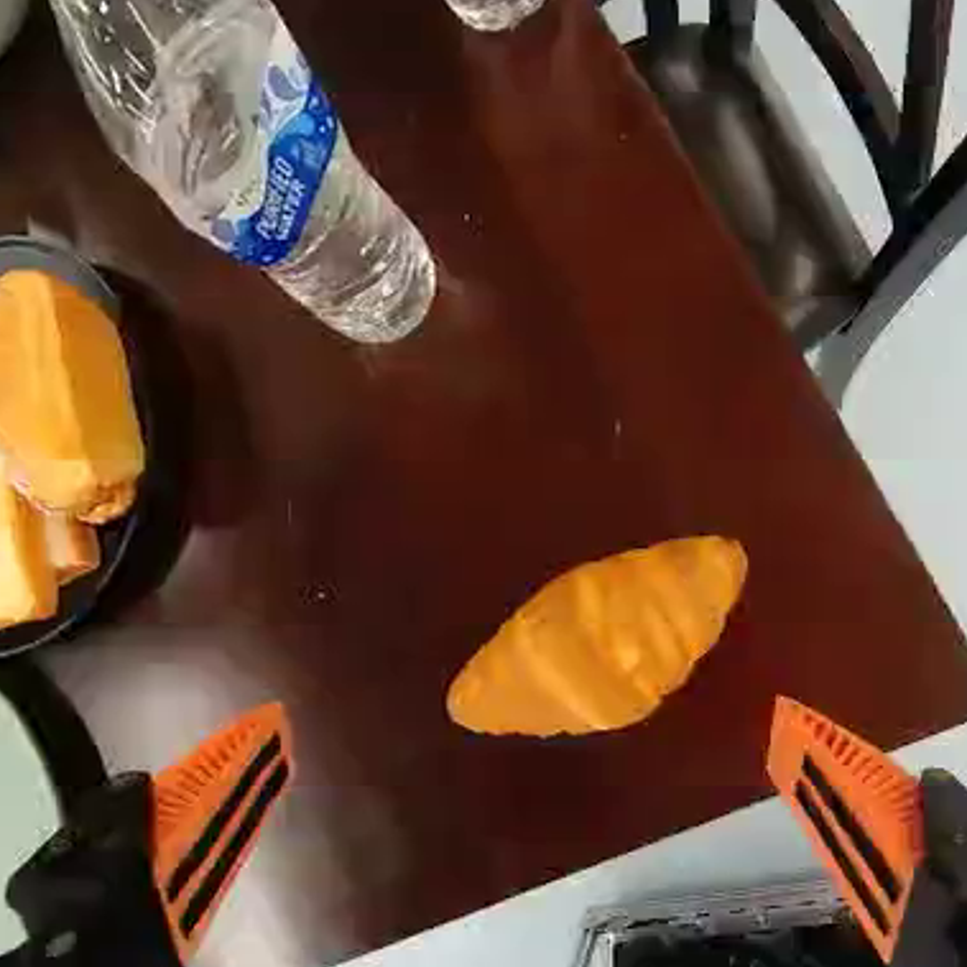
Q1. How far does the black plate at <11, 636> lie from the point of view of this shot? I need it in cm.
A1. 36.7 cm

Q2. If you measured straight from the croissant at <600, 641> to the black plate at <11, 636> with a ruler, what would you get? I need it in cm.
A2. 36.5 cm

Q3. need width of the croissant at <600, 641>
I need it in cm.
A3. 7.0 cm

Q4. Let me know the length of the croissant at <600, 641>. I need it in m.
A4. 0.121 m

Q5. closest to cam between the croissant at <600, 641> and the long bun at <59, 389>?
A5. The croissant

